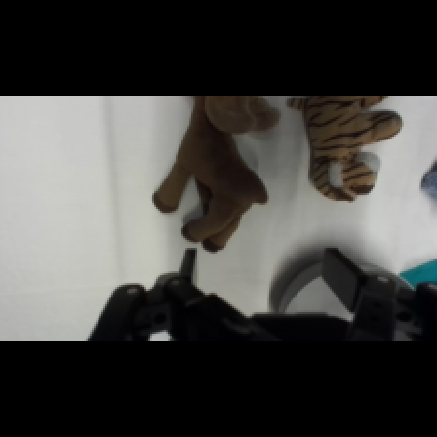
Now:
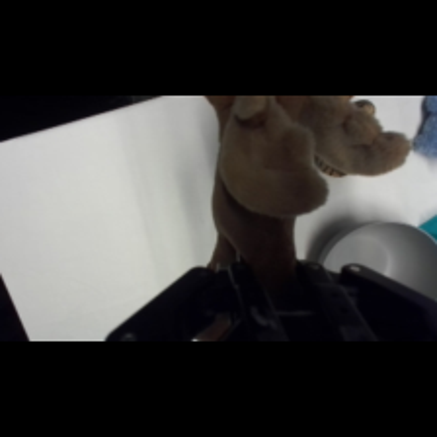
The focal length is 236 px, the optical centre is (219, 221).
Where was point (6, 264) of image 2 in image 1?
out of view
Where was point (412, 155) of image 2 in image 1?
[417, 191]
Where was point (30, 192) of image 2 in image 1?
out of view
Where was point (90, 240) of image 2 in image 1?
[0, 209]
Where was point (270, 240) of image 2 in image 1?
moved
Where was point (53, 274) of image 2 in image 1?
out of view
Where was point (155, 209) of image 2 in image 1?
[96, 187]
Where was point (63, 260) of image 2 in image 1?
out of view
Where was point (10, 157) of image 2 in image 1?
out of view
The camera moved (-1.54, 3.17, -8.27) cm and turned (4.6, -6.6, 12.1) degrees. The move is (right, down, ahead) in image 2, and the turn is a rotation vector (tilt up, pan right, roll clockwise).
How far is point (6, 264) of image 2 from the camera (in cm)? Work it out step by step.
Same point in image 1: out of view, so can't triangulate
Estimated depth: about 43.9 cm
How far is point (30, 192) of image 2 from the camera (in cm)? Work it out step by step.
Same point in image 1: out of view, so can't triangulate
Estimated depth: about 41.0 cm
